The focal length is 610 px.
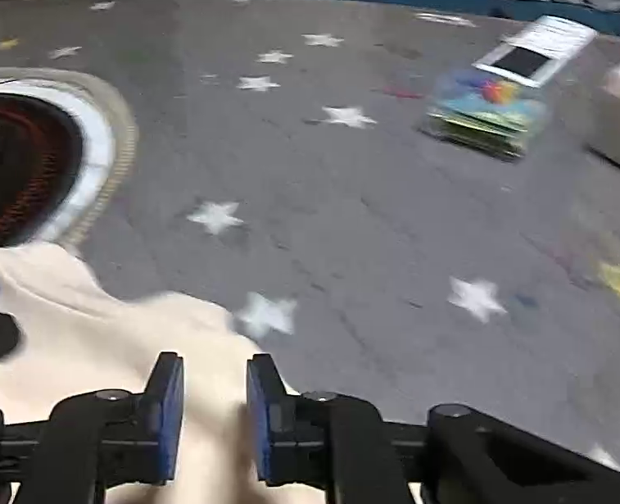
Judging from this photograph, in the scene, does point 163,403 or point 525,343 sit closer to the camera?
point 163,403

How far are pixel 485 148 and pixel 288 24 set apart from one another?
0.750 ft

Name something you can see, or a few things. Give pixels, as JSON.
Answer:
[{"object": "garment", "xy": [132, 334]}]

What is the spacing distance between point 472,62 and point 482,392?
0.297m

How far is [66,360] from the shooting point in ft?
0.617

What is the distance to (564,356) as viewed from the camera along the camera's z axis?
231 millimetres

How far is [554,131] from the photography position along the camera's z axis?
0.361 m

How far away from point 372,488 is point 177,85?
0.372 meters

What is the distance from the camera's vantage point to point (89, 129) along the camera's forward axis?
0.360 m

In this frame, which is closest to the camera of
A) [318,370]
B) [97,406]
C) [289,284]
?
[97,406]

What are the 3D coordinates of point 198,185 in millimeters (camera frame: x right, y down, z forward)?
(-58, -34, 312)

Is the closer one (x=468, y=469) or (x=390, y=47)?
(x=468, y=469)

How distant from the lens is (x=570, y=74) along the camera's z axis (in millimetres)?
423

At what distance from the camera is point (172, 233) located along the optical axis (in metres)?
0.281

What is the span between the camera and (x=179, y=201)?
30.1 cm

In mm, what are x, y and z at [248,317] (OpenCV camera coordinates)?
(-24, 26, 243)

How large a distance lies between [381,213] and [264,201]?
0.191 feet

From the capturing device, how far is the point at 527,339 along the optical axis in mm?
237
